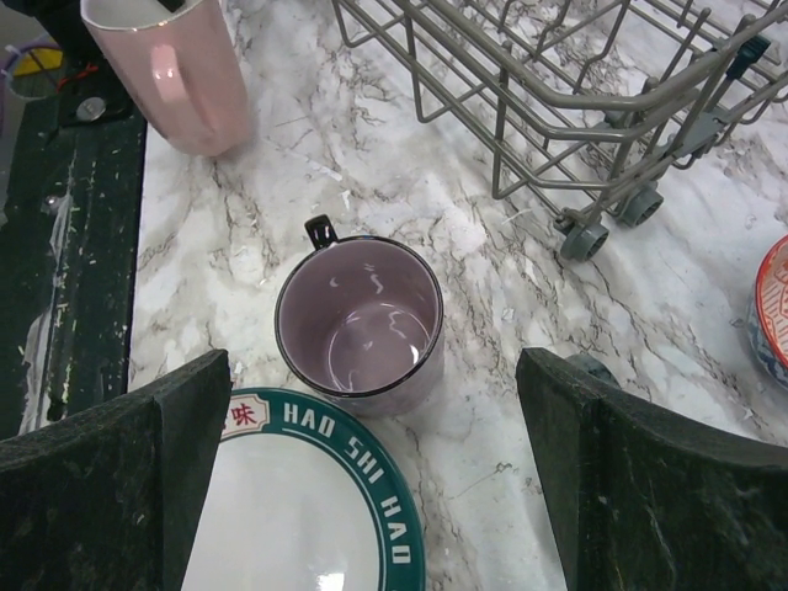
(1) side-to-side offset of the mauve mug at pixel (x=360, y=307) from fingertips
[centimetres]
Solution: Left: 1.6 cm
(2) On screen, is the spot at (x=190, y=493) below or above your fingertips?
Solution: Below
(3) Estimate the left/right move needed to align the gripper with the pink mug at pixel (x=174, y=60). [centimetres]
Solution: Left: 12.5 cm
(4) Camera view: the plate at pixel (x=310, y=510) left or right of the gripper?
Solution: Left
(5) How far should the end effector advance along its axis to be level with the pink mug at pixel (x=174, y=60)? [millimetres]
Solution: 218 mm
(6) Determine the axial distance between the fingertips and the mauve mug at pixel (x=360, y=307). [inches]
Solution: 4.9 in
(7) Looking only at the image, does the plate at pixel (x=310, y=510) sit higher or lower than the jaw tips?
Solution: Lower
